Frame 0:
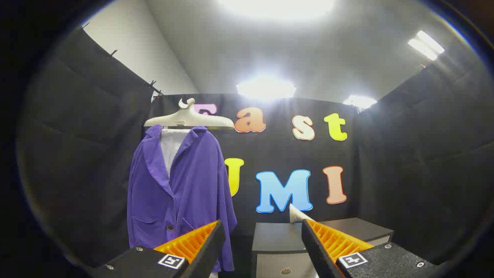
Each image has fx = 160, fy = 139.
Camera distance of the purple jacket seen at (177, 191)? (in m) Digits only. 0.45
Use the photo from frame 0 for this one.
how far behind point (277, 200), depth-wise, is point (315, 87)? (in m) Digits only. 2.19
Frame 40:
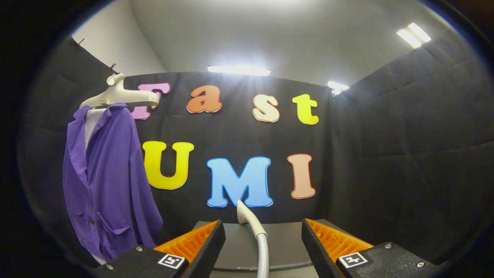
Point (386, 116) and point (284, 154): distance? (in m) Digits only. 0.66
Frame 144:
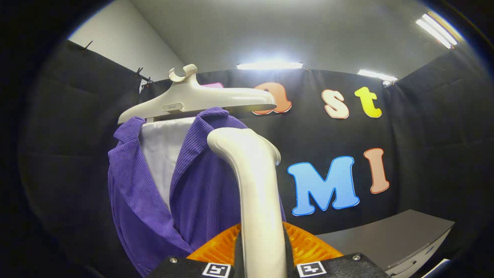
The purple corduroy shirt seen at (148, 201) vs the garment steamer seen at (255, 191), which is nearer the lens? garment steamer
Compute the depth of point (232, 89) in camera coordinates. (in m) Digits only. 0.32
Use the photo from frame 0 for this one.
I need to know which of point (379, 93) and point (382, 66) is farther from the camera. point (379, 93)
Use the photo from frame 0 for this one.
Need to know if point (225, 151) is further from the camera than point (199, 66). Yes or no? No.
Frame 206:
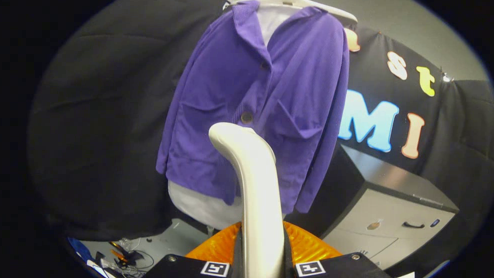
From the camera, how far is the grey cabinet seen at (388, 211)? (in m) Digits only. 0.22
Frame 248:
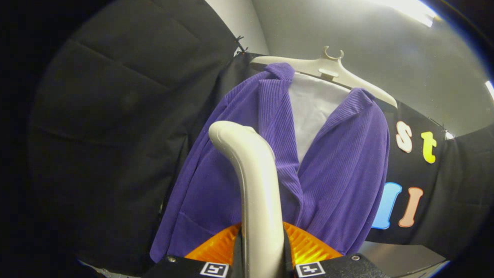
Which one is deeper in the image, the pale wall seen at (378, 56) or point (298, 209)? pale wall seen at (378, 56)
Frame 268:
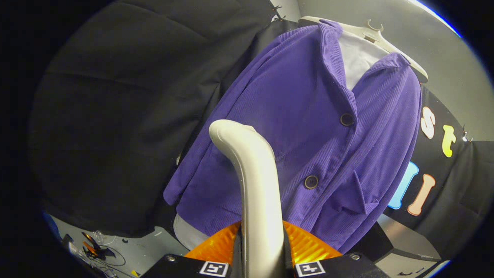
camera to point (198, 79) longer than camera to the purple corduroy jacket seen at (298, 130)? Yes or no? Yes.
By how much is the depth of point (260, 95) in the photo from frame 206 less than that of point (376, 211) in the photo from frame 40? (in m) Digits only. 0.29
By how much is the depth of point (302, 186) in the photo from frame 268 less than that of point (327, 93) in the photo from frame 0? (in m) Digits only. 3.00
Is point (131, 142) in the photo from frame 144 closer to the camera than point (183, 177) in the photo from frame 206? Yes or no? Yes.
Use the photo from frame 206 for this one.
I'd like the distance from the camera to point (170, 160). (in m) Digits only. 0.38
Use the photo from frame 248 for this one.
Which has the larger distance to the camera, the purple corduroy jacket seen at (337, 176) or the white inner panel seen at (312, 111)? white inner panel
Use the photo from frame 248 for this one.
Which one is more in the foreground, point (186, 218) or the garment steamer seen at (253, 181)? garment steamer seen at (253, 181)
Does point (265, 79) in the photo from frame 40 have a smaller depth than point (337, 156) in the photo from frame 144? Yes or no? No.
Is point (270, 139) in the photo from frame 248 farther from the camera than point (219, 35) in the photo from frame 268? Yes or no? No.
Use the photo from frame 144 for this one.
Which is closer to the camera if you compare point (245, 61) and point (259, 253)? point (259, 253)
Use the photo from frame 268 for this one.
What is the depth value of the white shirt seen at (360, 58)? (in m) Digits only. 0.23
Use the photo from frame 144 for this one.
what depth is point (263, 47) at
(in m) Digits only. 2.41
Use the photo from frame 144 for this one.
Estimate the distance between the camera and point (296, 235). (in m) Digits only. 0.10
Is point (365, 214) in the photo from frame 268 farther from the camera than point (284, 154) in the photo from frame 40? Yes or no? No.
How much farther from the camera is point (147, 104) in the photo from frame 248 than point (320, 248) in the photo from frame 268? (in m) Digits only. 0.55
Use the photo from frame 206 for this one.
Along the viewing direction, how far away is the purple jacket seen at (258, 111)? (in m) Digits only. 0.29
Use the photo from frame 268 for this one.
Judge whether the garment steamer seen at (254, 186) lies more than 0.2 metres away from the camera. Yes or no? No.
